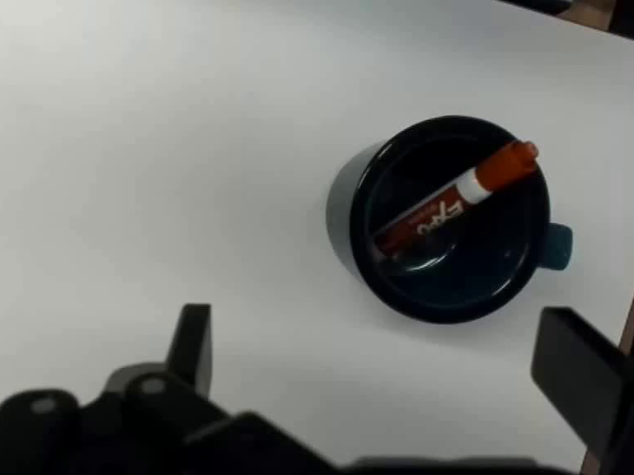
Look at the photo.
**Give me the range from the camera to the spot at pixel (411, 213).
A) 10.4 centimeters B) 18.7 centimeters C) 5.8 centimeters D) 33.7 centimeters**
D

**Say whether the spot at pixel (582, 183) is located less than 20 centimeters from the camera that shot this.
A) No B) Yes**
A

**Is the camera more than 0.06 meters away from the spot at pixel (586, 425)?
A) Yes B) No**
A

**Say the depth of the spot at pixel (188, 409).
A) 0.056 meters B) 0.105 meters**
B

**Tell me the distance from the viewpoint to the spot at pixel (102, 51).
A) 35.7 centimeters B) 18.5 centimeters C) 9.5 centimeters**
A

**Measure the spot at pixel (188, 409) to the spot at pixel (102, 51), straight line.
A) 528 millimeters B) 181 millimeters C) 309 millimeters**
C

